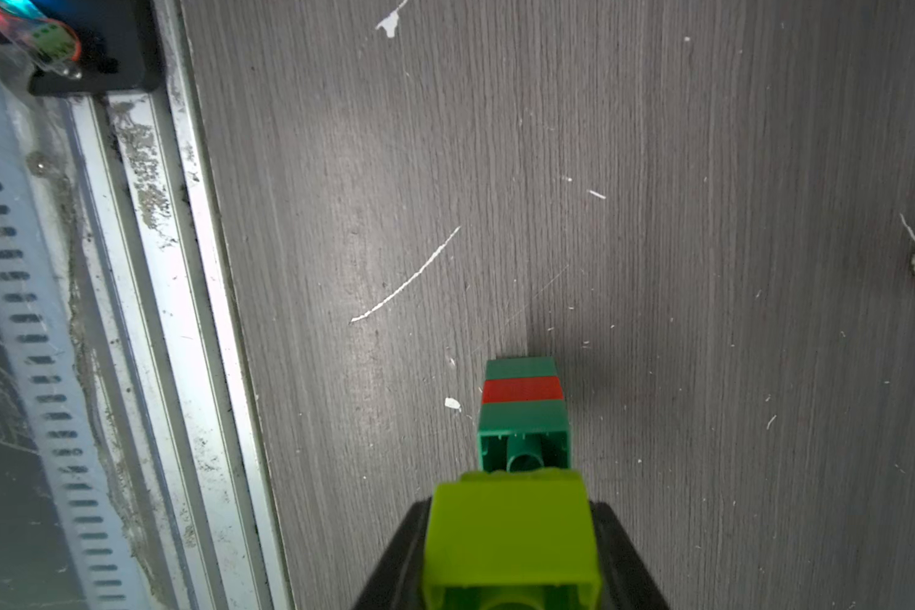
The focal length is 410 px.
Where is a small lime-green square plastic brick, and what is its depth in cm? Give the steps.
Pixel: (510, 562)
Edge pixels: (423, 560), (597, 560)
Apparent size = 597 - 423 = 174 px
True size ≈ 3.3 cm
Distance = focal length · true size / apparent size = 410 · 3.3 / 174 = 7.8 cm
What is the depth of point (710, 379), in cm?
24.4
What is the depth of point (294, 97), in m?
0.208
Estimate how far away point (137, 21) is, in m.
0.191
